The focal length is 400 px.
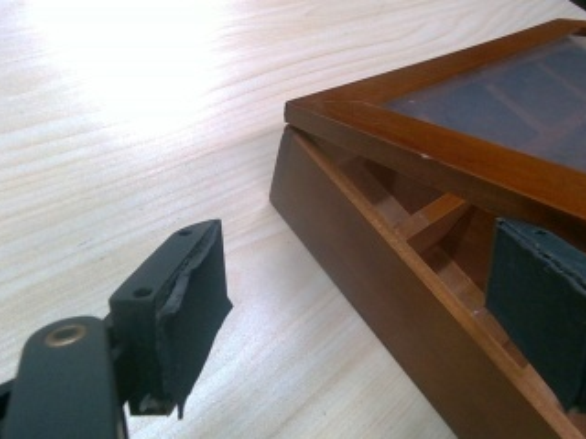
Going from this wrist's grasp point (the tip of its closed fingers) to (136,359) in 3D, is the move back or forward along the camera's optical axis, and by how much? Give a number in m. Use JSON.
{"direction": "back", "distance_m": 0.044}

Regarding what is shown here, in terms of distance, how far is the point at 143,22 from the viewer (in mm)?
279

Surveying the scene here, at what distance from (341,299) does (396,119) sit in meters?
0.084

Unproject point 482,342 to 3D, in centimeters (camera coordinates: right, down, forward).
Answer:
(5.8, 3.8, 11.7)

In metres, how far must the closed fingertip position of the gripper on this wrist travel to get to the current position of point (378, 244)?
0.044

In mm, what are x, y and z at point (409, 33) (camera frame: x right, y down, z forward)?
(104, -166, 347)

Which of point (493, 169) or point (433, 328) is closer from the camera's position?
point (493, 169)

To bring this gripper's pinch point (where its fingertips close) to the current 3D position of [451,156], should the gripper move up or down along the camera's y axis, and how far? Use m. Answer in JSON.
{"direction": "up", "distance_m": 0.028}

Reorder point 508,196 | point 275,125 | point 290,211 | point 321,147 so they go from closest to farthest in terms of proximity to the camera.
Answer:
point 508,196 < point 321,147 < point 290,211 < point 275,125

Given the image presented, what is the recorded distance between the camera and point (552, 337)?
0.071m

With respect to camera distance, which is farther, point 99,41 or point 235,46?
point 235,46

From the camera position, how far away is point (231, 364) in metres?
0.160

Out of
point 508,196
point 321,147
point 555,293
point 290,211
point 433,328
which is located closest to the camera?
point 555,293

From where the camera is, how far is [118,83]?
9.46 inches

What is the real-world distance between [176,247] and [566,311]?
75 millimetres

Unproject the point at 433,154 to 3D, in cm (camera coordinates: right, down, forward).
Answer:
(4.6, -2.1, 12.7)

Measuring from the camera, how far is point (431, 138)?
0.145 meters

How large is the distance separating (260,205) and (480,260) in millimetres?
114

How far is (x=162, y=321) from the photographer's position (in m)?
0.068

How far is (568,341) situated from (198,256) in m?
0.071

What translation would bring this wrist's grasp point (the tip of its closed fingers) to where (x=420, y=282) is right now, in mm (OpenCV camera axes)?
(27, 14, 23)

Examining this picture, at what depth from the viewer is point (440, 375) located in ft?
0.494

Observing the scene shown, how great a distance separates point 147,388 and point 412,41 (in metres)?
0.353

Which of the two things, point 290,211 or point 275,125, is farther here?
point 275,125

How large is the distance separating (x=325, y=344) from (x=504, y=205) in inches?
3.89

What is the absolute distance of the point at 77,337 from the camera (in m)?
0.064

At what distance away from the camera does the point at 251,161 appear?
0.224 metres
